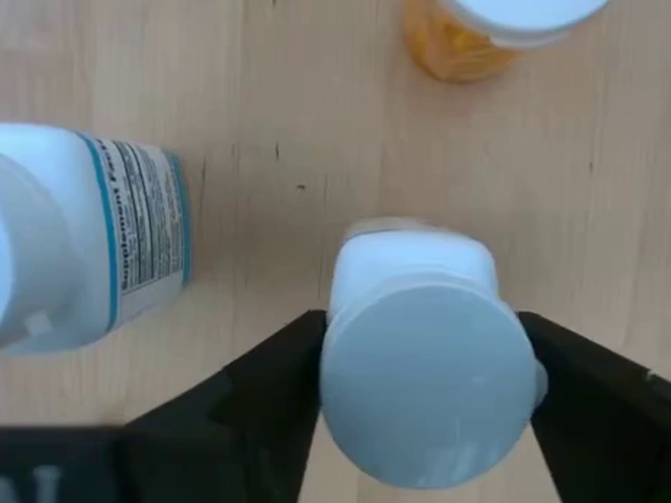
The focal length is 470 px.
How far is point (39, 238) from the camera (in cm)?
8.1
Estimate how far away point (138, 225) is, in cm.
11.6
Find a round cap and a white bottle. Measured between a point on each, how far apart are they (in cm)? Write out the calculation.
Round cap: at (435, 377), depth ≈ 8.3 cm
White bottle: at (52, 210), depth ≈ 8.7 cm
Offset in the image plane ≈ 7.6 cm
Depth offset = 8.7 − 8.3 = 0.4 cm
Straight-line distance = √(offset in the image plane² + depth offset²) = √(7.6² + 0.4²) = 7.6 cm
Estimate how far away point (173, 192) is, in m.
0.141
